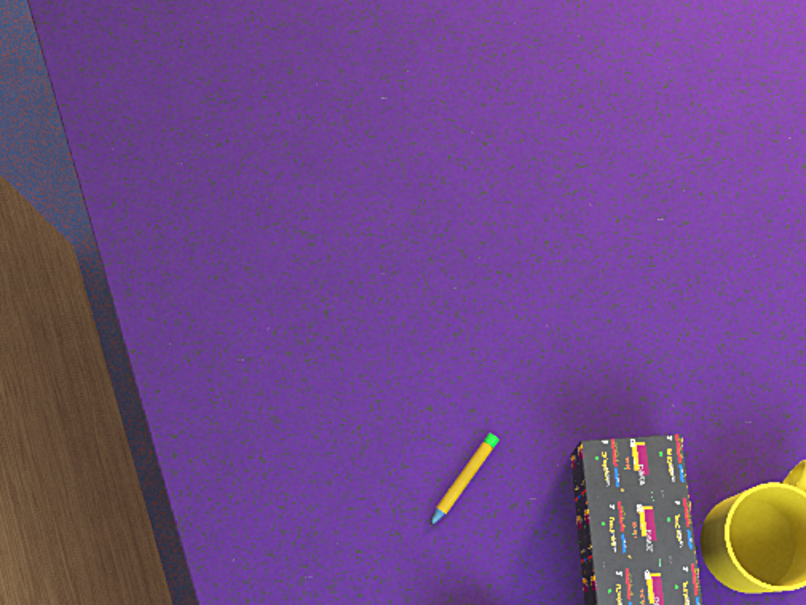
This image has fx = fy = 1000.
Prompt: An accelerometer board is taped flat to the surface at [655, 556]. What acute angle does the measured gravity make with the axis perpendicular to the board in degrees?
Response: 0

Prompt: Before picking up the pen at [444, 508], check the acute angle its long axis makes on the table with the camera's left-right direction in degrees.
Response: 54

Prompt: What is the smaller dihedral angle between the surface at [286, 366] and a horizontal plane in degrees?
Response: 0

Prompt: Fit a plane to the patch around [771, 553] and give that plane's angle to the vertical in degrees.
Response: 90

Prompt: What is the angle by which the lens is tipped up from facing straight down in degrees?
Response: 18

